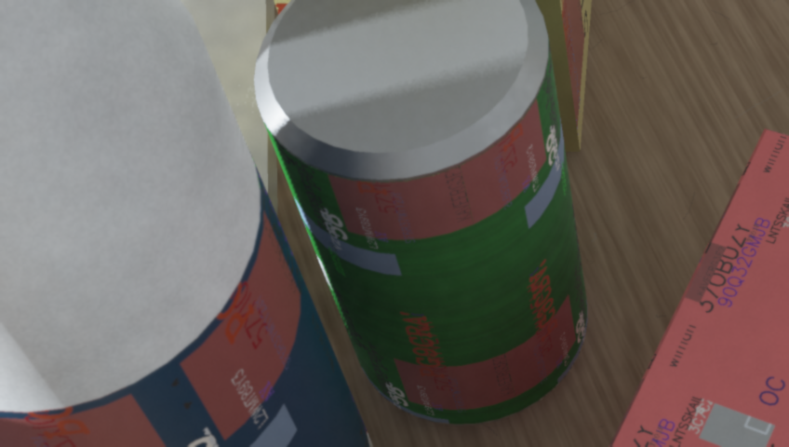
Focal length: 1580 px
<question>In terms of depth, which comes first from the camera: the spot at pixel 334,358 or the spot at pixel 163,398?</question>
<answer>spot at pixel 163,398</answer>
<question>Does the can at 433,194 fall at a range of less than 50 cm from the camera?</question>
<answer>yes</answer>
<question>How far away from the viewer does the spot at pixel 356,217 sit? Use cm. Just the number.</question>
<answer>34.7</answer>
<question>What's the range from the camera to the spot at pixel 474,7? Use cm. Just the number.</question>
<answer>34.9</answer>
